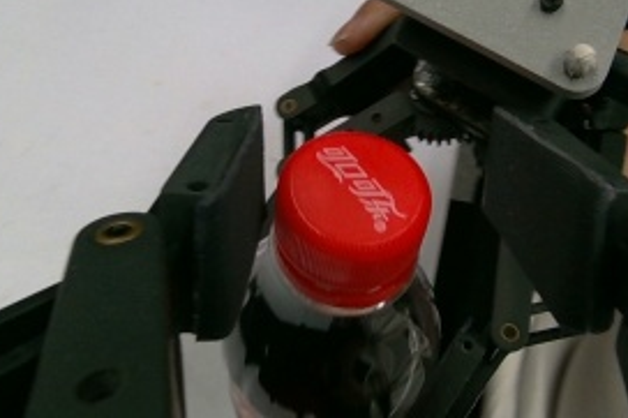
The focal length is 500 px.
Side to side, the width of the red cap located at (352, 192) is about 3 cm.
